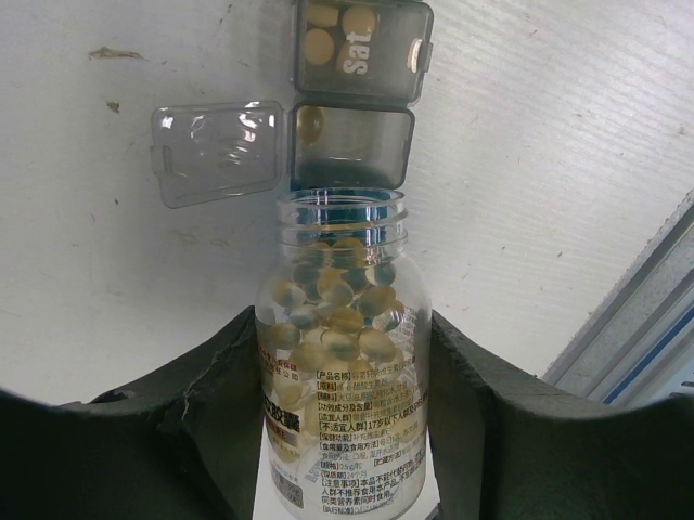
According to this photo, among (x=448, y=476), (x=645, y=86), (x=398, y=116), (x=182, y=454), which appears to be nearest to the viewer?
(x=182, y=454)

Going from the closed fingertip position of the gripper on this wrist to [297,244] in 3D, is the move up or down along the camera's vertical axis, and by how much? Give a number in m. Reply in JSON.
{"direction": "up", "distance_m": 0.023}

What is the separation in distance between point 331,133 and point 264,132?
0.02 metres

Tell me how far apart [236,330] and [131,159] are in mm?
80

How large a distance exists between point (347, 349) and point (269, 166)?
63 mm

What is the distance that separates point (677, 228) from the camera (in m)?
0.20

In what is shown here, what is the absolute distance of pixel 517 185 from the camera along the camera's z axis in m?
0.17

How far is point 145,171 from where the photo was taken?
6.02 inches

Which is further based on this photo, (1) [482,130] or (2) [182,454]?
(1) [482,130]

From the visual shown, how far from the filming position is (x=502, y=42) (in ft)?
0.47

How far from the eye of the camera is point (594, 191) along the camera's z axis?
17.8cm

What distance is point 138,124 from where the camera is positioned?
0.14 meters

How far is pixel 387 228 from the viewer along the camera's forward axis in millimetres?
111

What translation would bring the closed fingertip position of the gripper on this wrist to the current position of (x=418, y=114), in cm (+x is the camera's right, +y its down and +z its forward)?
(2.5, -7.2, 0.3)

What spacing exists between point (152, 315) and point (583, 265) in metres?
0.20

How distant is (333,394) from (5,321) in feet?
0.53

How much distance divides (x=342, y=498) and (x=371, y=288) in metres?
0.06

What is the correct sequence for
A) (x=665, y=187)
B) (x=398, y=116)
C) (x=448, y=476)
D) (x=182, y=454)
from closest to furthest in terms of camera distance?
(x=182, y=454)
(x=448, y=476)
(x=398, y=116)
(x=665, y=187)

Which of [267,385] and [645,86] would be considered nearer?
[267,385]

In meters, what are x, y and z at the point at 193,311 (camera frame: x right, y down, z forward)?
(-0.069, 0.021, 0.189)

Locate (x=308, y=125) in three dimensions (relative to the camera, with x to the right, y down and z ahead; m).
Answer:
(-0.012, -0.043, 0.131)

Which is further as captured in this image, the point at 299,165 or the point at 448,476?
the point at 299,165

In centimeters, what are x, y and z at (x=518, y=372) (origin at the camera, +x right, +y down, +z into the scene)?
(3.5, 2.2, 8.7)

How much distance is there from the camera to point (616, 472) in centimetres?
4.1

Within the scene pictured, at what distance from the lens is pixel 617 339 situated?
236mm

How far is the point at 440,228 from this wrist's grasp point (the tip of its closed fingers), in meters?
0.06

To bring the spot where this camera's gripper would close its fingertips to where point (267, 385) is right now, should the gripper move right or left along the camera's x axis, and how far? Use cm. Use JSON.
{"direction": "left", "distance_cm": 2.2}
